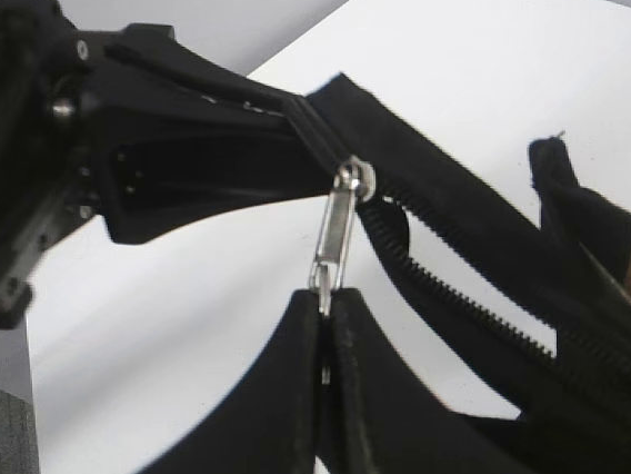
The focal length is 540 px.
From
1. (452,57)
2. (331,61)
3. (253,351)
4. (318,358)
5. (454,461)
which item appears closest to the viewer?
(454,461)

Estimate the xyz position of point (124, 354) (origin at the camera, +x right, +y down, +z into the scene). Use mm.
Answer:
(-145, 89, 426)

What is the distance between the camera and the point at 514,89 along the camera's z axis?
1.250 ft

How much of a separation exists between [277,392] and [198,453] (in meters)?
0.017

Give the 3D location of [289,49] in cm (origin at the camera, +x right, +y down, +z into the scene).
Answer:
(-2.6, -18.9, 54.9)

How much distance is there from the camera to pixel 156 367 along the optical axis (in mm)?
403

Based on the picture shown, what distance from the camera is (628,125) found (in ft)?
1.064

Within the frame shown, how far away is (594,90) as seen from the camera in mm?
348

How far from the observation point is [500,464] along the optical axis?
6.2 cm

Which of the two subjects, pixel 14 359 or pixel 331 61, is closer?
pixel 331 61

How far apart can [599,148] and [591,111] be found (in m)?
0.031

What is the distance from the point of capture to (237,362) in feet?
1.217

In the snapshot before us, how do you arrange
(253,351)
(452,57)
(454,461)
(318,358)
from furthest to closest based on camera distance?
1. (452,57)
2. (253,351)
3. (318,358)
4. (454,461)

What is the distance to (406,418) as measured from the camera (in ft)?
0.239

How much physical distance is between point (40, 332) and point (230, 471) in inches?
19.23

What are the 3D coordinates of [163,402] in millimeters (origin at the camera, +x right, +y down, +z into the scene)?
(-104, 113, 383)

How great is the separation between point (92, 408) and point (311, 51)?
14.31 inches

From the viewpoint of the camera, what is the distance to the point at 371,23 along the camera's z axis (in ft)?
1.660

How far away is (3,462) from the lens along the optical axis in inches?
45.85

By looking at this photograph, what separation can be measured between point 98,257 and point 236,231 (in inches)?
6.03

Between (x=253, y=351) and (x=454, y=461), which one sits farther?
(x=253, y=351)

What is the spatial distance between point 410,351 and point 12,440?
3.860 ft

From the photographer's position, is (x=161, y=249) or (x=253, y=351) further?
(x=161, y=249)
